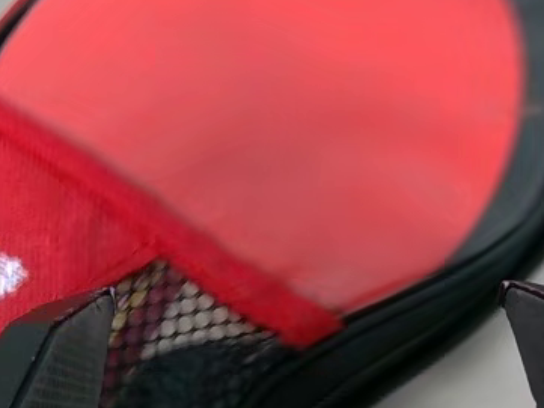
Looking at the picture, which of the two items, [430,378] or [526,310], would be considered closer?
[526,310]

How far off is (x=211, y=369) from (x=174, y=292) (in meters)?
0.021

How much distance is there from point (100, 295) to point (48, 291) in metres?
0.041

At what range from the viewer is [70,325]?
0.079m

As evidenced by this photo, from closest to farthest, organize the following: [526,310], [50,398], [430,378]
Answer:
[50,398] → [526,310] → [430,378]

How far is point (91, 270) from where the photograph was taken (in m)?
0.134

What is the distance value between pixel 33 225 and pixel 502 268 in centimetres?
11.1

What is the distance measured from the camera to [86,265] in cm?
13.5

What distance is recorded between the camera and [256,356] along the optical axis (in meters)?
0.125

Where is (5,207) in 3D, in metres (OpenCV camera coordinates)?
(-0.066, 0.001, 0.144)

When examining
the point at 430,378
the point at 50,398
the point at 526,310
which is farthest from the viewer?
the point at 430,378

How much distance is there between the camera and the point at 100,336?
0.309 feet

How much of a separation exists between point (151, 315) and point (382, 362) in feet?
0.172

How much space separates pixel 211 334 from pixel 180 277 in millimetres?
16

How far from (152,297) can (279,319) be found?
0.030 m

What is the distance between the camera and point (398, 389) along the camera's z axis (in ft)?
0.426

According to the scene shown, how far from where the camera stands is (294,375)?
0.124 m

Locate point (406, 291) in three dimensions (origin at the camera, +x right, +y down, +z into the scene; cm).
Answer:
(3.0, 2.0, 13.5)

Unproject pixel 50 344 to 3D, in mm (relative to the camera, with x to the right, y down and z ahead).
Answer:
(-28, 17, 72)

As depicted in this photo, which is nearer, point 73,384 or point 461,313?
point 73,384

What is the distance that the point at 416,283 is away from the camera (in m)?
0.135

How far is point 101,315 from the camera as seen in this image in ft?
0.315
